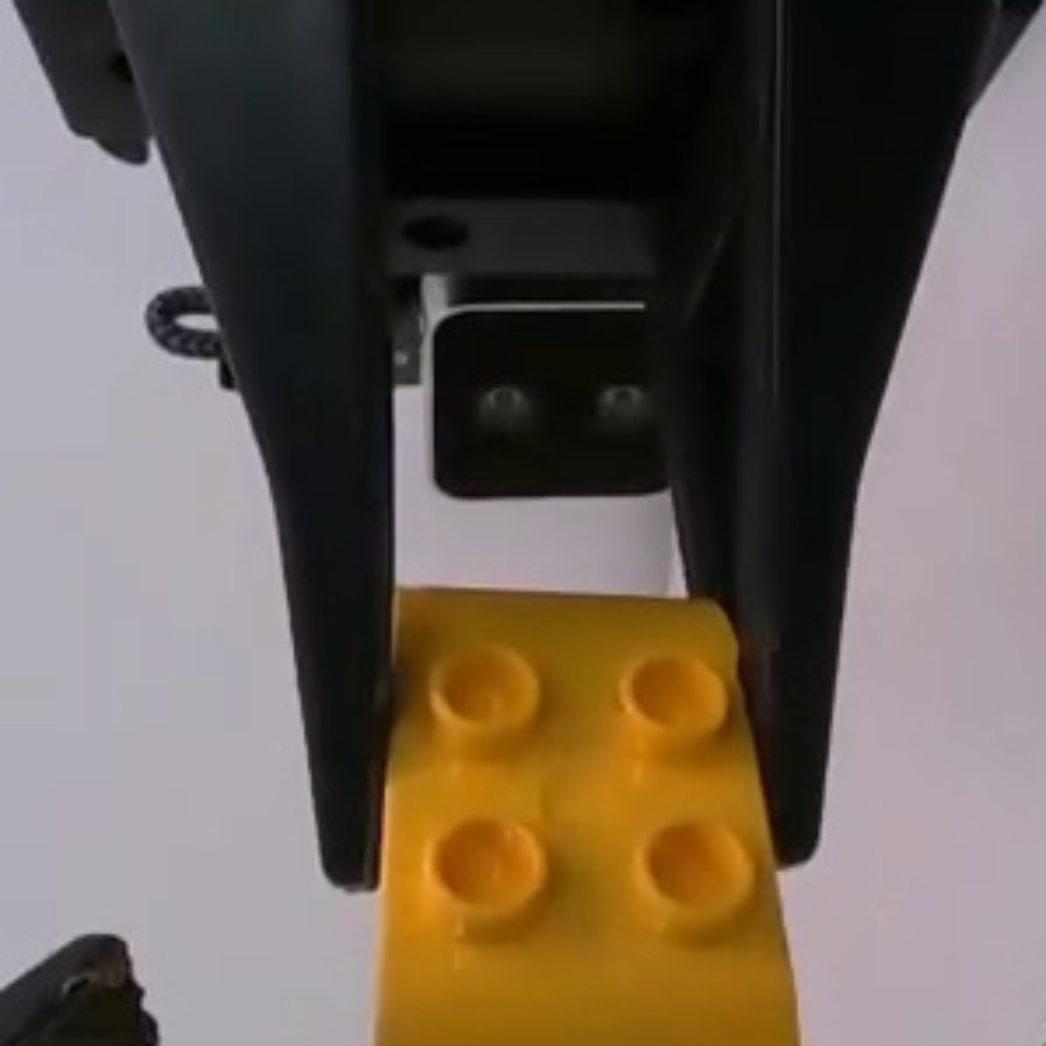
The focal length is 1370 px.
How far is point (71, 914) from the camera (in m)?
0.463
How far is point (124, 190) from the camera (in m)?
0.573
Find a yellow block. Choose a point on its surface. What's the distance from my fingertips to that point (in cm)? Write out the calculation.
Where the fingertips would meet: pixel (596, 1016), depth ≈ 9.5 cm
Yellow block: pixel (585, 1030), depth ≈ 9.5 cm
Ahead = object depth - fingertip depth = 9.5 - 9.5 = 0.0 cm
Right of the fingertips ≈ -0.1 cm
Down from the fingertips ≈ 0.1 cm
Straight-line distance = sqrt(ahead^2 + right^2 + down^2) = sqrt(0.0^2 + (-0.1)^2 + 0.1^2) = 0.1 cm
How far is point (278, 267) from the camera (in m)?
0.105
